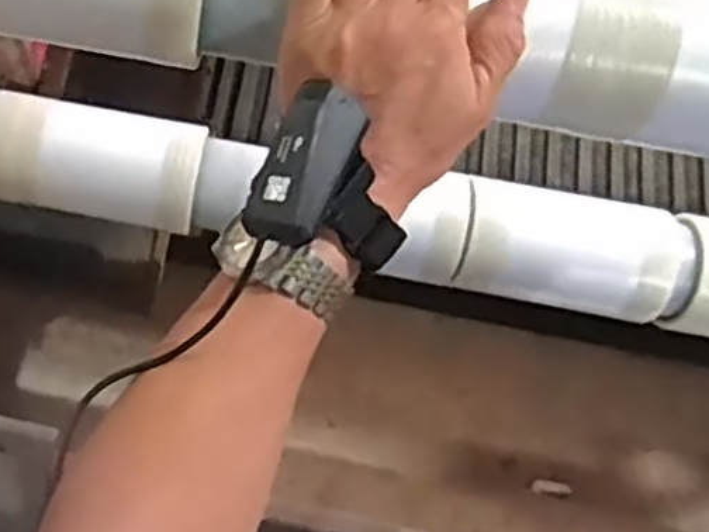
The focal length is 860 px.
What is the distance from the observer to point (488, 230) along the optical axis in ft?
2.29

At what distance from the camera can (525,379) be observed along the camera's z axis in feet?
3.79

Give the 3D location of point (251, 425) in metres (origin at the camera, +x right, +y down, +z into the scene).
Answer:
(-0.048, 0.070, 0.387)

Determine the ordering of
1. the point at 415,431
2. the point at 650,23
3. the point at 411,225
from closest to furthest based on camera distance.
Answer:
1. the point at 650,23
2. the point at 411,225
3. the point at 415,431

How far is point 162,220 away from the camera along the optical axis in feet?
2.20

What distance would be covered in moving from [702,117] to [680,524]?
30.53 inches

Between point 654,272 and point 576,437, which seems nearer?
point 654,272

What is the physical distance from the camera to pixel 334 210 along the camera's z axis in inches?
14.82

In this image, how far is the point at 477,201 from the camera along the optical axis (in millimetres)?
702

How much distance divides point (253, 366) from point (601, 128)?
0.23 metres

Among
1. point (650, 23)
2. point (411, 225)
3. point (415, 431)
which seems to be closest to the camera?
point (650, 23)

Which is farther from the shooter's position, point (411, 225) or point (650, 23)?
point (411, 225)

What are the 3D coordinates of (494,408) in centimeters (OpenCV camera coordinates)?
(15.8, 17.1, 113.8)

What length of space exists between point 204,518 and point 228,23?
237mm

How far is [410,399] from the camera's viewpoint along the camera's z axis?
1.12m

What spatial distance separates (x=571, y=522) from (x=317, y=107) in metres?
0.83

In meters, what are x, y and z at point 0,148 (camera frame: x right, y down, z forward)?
(-0.277, -0.092, 0.629)

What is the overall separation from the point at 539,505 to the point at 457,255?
501 millimetres

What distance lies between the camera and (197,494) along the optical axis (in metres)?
0.37

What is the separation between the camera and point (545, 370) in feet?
3.82

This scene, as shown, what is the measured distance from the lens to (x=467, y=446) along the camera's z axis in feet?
3.60

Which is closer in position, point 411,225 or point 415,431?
point 411,225

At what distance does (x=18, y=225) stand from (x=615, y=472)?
763 millimetres
